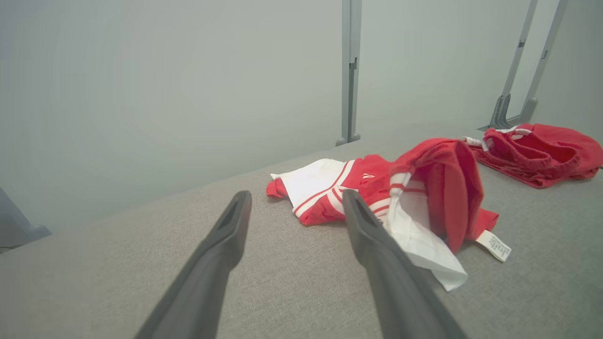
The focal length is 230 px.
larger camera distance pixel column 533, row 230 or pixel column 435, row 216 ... pixel column 533, row 230
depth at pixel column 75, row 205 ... 579 mm
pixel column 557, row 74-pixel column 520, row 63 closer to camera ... pixel column 557, row 74
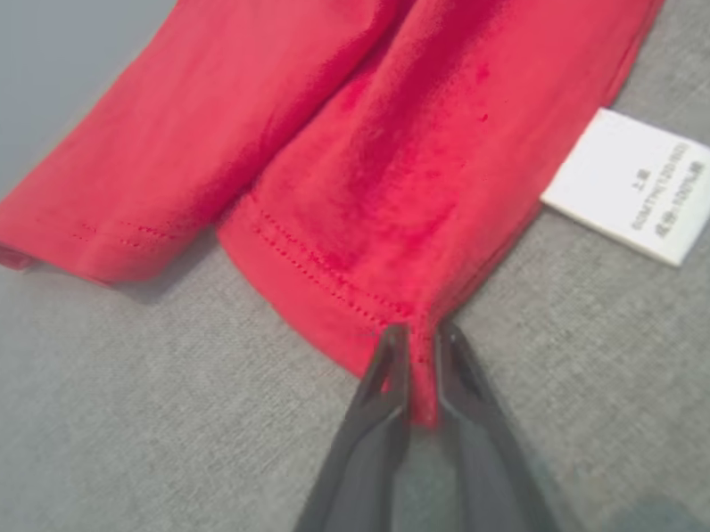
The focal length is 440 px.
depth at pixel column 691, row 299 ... 74 mm
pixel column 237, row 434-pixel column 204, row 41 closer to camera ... pixel column 237, row 434
